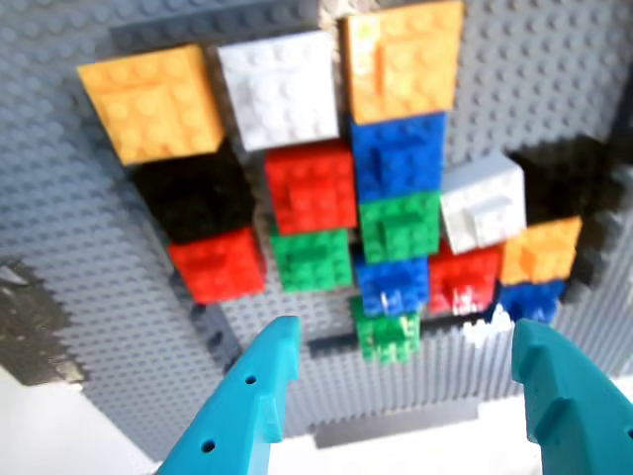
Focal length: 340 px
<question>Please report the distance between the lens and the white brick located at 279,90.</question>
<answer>~9.8 centimetres</answer>
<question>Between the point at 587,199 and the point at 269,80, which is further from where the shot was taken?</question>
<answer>the point at 587,199</answer>
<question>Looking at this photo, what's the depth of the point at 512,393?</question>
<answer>~24.4 centimetres</answer>
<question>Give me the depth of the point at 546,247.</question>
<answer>~13.7 centimetres</answer>
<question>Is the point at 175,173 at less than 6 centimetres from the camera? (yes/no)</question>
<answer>no</answer>
